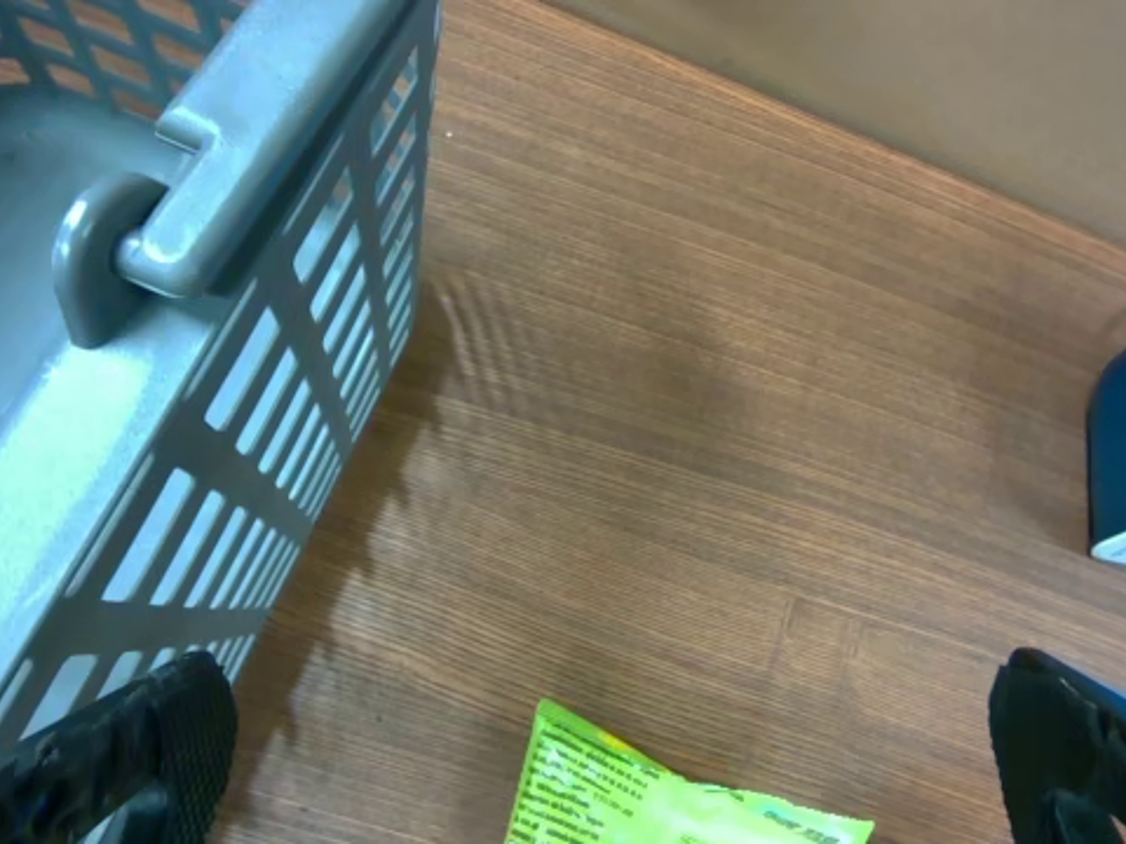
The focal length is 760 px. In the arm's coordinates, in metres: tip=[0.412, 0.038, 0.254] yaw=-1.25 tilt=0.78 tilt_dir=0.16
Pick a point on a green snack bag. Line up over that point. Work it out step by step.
Green snack bag: pixel (597, 795)
Spot straight below the gripper: (521, 675)
Gap right in the image ~ 0.031 m
Gap up in the image ~ -0.046 m
Image right, in the arm's axes = (cos(yaw), sin(yaw)) = (cos(-1.25), sin(-1.25)) = (0.315, -0.949)
Image up, in the arm's axes = (-sin(yaw), cos(yaw)) = (0.949, 0.315)
Move = gap right * image right + gap up * image up = 0.031 * (0.315, -0.949) + (-0.046) * (0.949, 0.315) = (-0.034, -0.044) m
Goal = tip + move = (0.412, 0.038) + (-0.034, -0.044) = (0.378, -0.006) m
Length of the move = sqrt((-0.034)**2 + (-0.044)**2) = 0.056 m
Already lined up (within 0.02 m)? 0.056 >= 0.02, so no
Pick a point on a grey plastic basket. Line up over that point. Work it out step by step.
Grey plastic basket: pixel (141, 277)
Spot straight below the gripper: (521, 675)
Gap right in the image ~ -0.072 m
Gap up in the image ~ 0.059 m
Image right, in the arm's axes = (cos(yaw), sin(yaw)) = (cos(-1.25), sin(-1.25)) = (0.315, -0.949)
Image up, in the arm's axes = (-sin(yaw), cos(yaw)) = (0.949, 0.315)
Move = gap right * image right + gap up * image up = -0.072 * (0.315, -0.949) + 0.059 * (0.949, 0.315) = (0.033, 0.087) m
Goal = tip + move = (0.412, 0.038) + (0.033, 0.087) = (0.445, 0.125) m
Length of the move = sqrt(0.033**2 + 0.087**2) = 0.093 m
Already lined up (within 0.02 m)? 0.093 >= 0.02, so no
